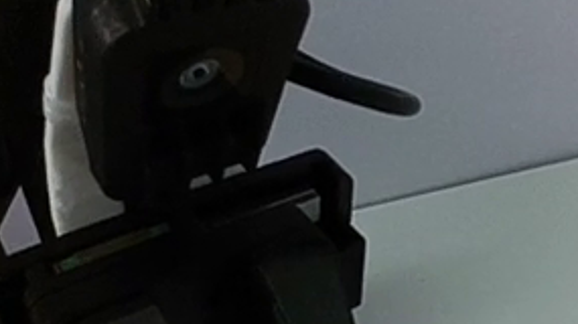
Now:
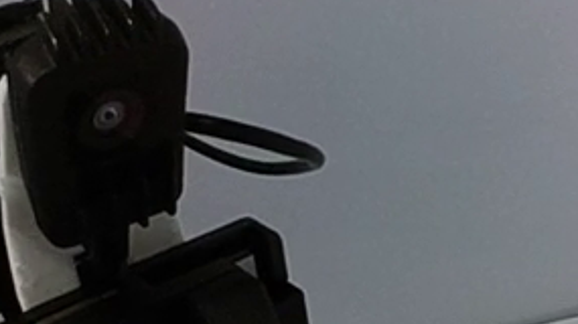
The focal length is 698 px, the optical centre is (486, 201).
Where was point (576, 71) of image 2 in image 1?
out of view
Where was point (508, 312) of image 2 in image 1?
out of view
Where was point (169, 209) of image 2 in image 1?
moved
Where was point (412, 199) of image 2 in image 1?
[487, 18]
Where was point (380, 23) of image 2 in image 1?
out of view
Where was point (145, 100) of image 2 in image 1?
moved
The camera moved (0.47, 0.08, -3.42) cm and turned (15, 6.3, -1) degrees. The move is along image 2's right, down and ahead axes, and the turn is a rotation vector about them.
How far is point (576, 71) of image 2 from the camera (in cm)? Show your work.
Match in image 1: out of view, so can't triangulate
Depth by eye: about 66.8 cm
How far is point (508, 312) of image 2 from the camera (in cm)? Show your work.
Match in image 1: out of view, so can't triangulate
Depth by eye: about 76.9 cm
